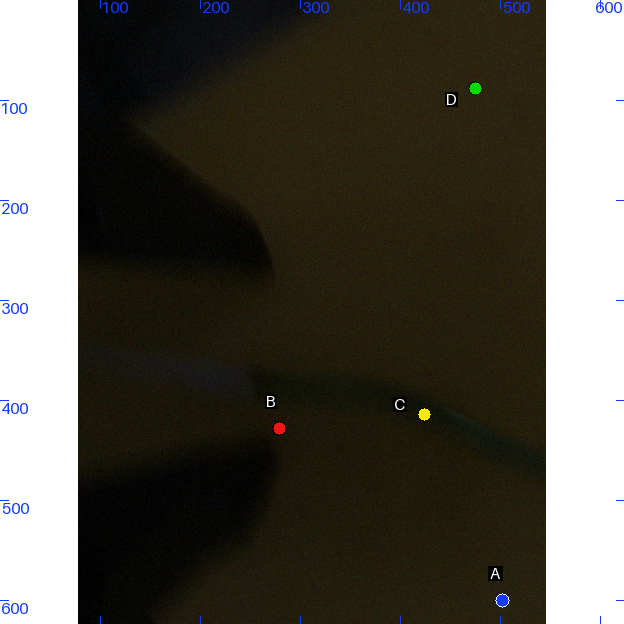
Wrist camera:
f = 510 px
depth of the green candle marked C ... 91 mm
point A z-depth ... 89 mm
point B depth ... 95 mm
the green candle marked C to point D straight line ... 59 mm
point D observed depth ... 90 mm
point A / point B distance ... 51 mm
